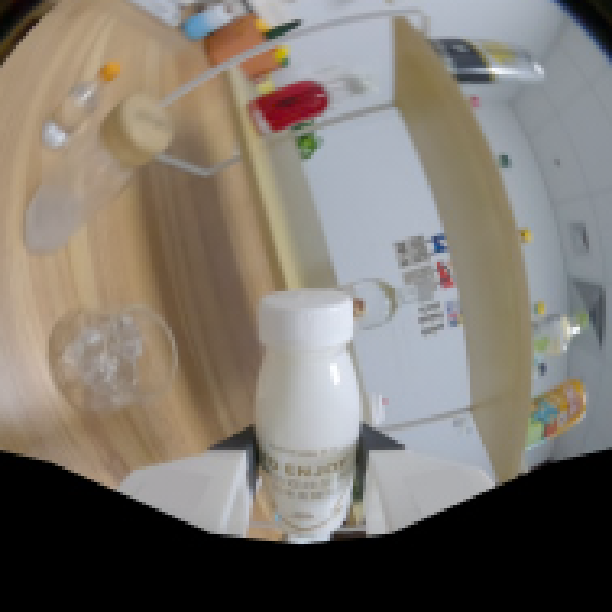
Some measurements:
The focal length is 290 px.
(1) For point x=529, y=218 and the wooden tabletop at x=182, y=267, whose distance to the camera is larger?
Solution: point x=529, y=218
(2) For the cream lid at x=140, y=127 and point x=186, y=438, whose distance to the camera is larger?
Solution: point x=186, y=438
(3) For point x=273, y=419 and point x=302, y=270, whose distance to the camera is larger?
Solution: point x=302, y=270
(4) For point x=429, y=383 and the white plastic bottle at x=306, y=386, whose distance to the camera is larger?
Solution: point x=429, y=383
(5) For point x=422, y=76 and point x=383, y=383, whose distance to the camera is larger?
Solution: point x=383, y=383
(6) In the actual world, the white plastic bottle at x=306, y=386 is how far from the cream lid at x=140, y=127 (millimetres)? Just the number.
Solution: 134
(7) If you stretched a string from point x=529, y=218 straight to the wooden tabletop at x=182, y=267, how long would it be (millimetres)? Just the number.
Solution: 2349
